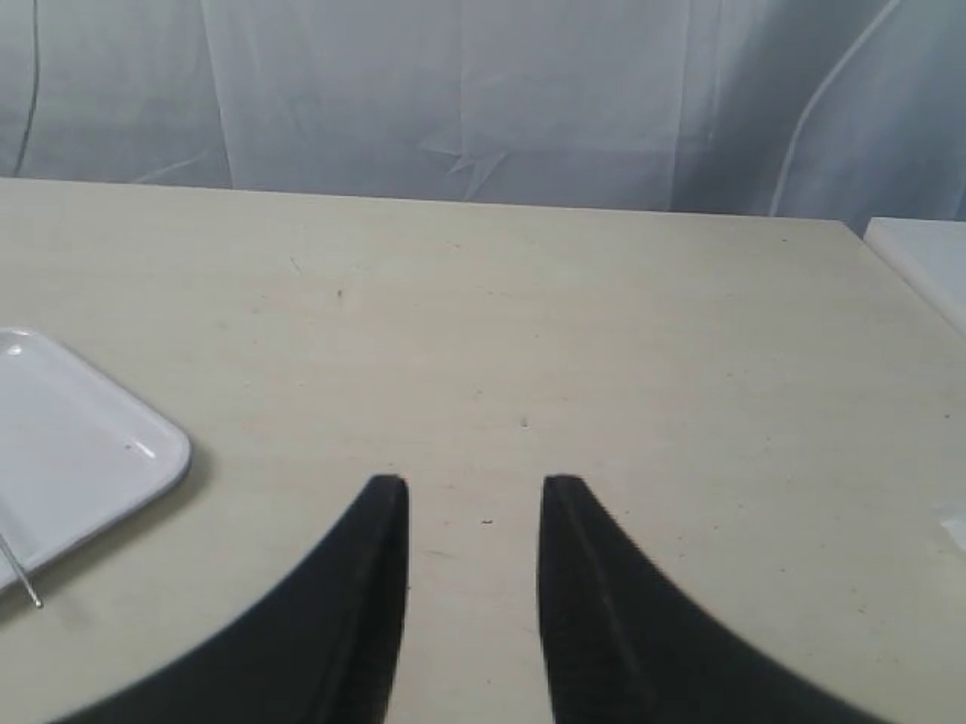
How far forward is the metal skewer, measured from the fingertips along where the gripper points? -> 0.154m forward.
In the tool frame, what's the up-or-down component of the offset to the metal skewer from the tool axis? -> 0.134m down in the tool frame.
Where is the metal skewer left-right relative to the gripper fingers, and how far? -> Approximately 0.185m to the left.
